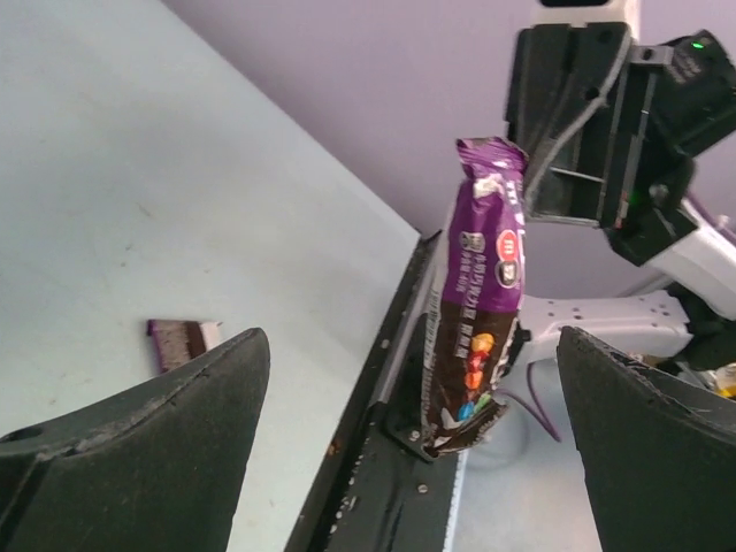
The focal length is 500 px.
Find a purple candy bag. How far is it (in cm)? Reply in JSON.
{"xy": [477, 278], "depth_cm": 17.4}
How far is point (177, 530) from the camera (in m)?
0.092
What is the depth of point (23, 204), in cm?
39.6
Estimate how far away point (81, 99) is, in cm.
49.2
